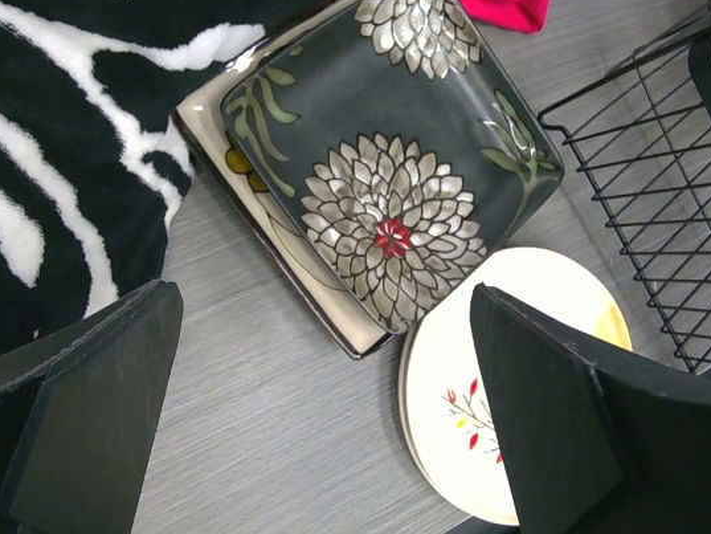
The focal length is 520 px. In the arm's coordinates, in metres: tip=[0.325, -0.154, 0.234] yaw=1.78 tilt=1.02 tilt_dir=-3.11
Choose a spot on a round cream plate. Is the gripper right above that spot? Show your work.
Round cream plate: at (445, 412)
Where the gripper would land: (235, 292)
Gap right in the image ≈ 0.152 m
Gap up in the image ≈ -0.088 m
Image right, in the arm's axes = (cos(yaw), sin(yaw)) = (cos(1.78), sin(1.78)) = (-0.208, 0.978)
Image up, in the arm's axes = (-sin(yaw), cos(yaw)) = (-0.978, -0.208)
Move = gap right × image right + gap up × image up = 0.152 × (-0.208, 0.978) + (-0.088) × (-0.978, -0.208) = (0.054, 0.167) m
Goal = tip + move = (0.325, -0.154) + (0.054, 0.167) = (0.379, 0.013) m
Length of the move = √(0.054² + 0.167²) = 0.176 m
Lined up (within 0.02 m)? 0.176 ≥ 0.02, so no
